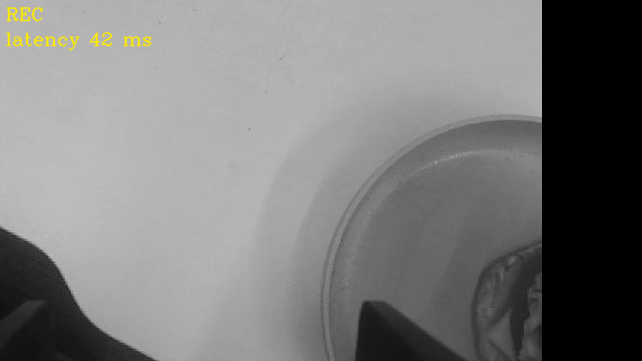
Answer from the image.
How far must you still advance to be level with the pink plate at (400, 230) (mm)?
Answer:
172 mm
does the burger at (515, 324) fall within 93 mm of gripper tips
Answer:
no
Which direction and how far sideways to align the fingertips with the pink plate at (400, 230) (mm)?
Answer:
right by 112 mm
